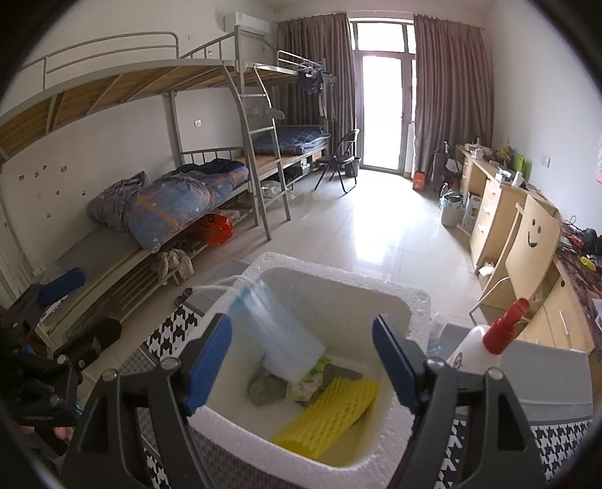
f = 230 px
Is the separation between the green patterned packet @ (312,380) and the camera under 0.46 m?
Answer: Yes.
Kindly provide the distance between the white foam box @ (410,301) and the green patterned packet @ (312,380). Tell me briefly.
Answer: Looks like 0.132 m.
what depth is the grey rag @ (263,389) at
Tell me briefly.
Answer: I'd say 0.232 m.
What's the length of the vector from the spot at pixel (209,70) to the spot at pixel (242,412)? Tell me briefly.
Answer: Around 1.989 m.
Which one's further back, the spot at pixel (397,440) or the white foam box @ (410,301)? Tell me briefly.
Answer: The white foam box @ (410,301), by depth.
Compare the depth of the spot at pixel (242,412) and the spot at pixel (427,223); which is closer to the camera? Tell me briefly.
Answer: The closer one is the spot at pixel (242,412).
